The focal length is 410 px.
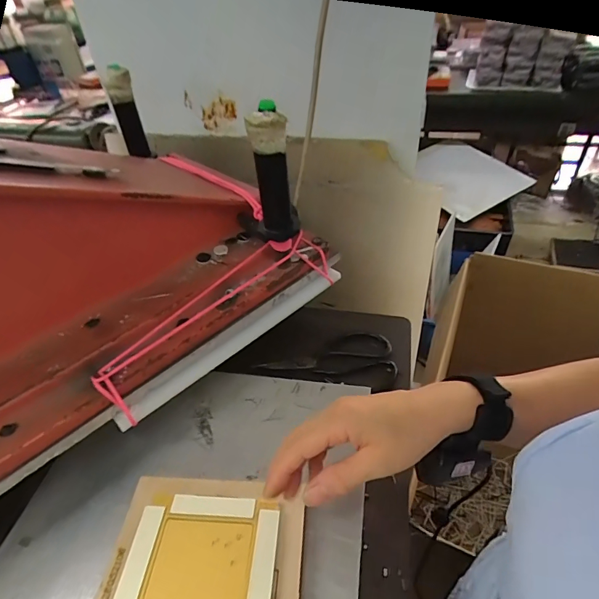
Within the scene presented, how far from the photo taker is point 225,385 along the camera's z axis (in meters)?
0.488

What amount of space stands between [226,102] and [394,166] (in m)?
0.295

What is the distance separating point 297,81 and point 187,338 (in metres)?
0.358

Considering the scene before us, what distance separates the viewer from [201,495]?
0.370 m

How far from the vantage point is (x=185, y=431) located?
446 millimetres

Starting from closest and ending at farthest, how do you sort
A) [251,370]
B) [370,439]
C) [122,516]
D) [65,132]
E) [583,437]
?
1. [583,437]
2. [370,439]
3. [122,516]
4. [251,370]
5. [65,132]

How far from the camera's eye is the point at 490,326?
4.236ft

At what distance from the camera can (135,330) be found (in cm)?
41.5

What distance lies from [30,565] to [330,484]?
27.9cm

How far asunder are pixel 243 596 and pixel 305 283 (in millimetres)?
322

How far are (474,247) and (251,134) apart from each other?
2176 mm

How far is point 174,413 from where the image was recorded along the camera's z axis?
0.464 metres

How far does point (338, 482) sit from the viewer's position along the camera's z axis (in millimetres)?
299

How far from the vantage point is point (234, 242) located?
0.512 meters

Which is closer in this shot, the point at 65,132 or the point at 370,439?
the point at 370,439

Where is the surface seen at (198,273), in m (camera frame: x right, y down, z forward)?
(-0.118, -0.030, 0.475)

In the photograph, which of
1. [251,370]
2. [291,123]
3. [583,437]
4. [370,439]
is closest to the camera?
[583,437]

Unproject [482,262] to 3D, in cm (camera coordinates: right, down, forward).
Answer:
(53.7, -10.9, 120.0)

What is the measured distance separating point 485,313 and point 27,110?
2.417 m

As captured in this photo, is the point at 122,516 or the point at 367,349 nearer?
the point at 122,516

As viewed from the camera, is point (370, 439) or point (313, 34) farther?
point (313, 34)

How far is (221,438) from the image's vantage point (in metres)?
0.438

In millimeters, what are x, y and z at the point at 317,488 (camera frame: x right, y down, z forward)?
(13, 140, 302)
